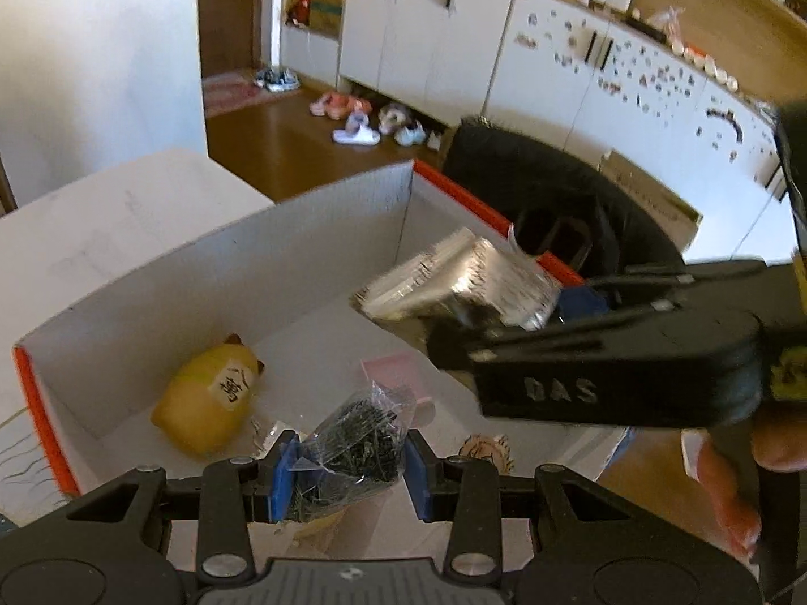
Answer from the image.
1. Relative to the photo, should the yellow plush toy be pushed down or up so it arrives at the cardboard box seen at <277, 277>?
up
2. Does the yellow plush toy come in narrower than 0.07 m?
yes
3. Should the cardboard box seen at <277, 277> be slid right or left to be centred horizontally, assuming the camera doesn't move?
right
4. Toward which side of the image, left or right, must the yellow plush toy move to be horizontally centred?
right
